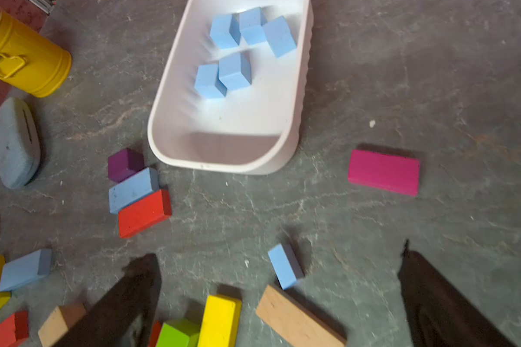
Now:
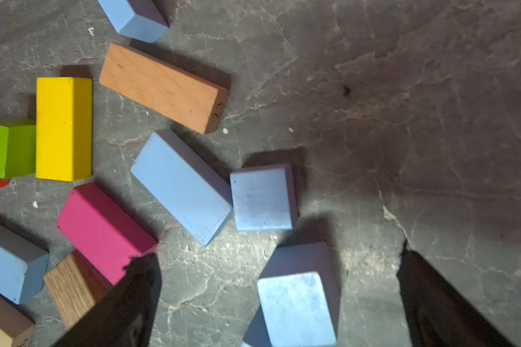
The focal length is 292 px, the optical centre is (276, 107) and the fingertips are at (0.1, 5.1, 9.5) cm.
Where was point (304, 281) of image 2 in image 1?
out of view
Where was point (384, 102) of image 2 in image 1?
out of view
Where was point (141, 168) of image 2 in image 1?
out of view
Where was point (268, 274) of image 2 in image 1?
out of view
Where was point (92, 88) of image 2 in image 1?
[241, 308]
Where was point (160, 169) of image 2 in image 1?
out of view
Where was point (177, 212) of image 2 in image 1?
out of view
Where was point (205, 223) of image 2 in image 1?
out of view
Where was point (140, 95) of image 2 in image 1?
[284, 332]
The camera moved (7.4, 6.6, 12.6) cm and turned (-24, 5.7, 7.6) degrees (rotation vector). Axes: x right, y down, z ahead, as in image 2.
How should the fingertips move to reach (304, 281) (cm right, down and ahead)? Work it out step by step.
Same point in image 1: out of view, so can't triangulate
Depth: about 12.7 cm
Right of the camera: about 1.2 cm
Down from the camera: about 7.1 cm
Offset = (right, down, depth) - fingertips = (1.2, 7.1, 12.7) - (0.1, 5.1, 9.5) = (1.1, 2.0, 3.2) cm
Would closing now pinch that exact spot? no
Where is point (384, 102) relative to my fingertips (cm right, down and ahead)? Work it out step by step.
Same point in image 1: out of view, so can't triangulate
Depth: about 14.6 cm
Right of the camera = (x - centre x) * depth / focal length = (384 - 276) * 14.6 / 292 = 5.4 cm
Down from the camera = (y - centre y) * depth / focal length = (102 - 107) * 14.6 / 292 = -0.2 cm
Offset = (right, down, depth) - fingertips = (5.4, -0.2, 14.6) - (0.1, 5.1, 9.5) = (5.3, -5.3, 5.1) cm
Would closing now pinch that exact spot? no
